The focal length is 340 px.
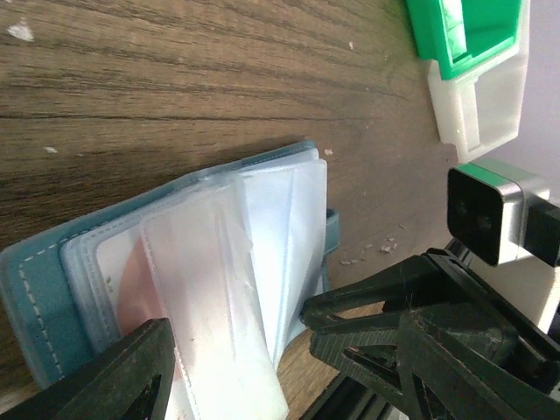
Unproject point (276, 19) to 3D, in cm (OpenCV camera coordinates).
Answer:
(-0.4, -9.6, 16.8)

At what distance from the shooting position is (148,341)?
79 mm

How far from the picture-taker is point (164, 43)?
12.1cm

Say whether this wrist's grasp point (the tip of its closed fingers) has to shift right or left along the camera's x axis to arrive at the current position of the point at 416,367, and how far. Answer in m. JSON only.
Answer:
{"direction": "right", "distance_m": 0.031}

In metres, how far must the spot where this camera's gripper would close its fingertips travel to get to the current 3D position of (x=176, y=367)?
0.040

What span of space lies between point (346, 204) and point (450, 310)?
100mm

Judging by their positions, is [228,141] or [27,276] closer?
[27,276]

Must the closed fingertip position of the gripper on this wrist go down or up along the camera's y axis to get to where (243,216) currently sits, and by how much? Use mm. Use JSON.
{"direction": "up", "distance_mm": 33}

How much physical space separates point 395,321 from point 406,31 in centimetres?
27.2

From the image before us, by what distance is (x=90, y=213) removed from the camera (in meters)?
0.105

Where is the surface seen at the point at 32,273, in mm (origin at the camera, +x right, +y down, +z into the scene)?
(-54, 13, 73)

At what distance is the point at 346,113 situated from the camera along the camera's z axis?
0.756 ft

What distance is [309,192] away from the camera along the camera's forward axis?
0.523ft

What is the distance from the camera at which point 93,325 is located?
8.2 centimetres

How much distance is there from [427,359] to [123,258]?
77 millimetres

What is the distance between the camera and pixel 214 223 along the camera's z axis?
117mm

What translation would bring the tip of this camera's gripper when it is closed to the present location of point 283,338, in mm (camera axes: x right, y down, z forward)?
(-1, 24, 65)

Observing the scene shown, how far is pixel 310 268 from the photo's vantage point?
0.568 ft

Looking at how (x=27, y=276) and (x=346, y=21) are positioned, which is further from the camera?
(x=346, y=21)

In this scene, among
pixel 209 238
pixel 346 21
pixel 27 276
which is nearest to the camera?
pixel 27 276

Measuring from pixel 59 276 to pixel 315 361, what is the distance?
0.585ft

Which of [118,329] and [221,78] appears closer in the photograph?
[118,329]

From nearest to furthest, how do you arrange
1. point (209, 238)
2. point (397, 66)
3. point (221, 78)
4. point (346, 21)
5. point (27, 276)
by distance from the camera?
point (27, 276)
point (209, 238)
point (221, 78)
point (346, 21)
point (397, 66)

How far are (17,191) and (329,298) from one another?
0.462 ft

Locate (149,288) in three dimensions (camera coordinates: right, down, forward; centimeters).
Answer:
(-3.8, 2.1, 9.5)

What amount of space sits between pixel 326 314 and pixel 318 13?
171 mm

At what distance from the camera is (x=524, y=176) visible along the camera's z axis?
0.152 m
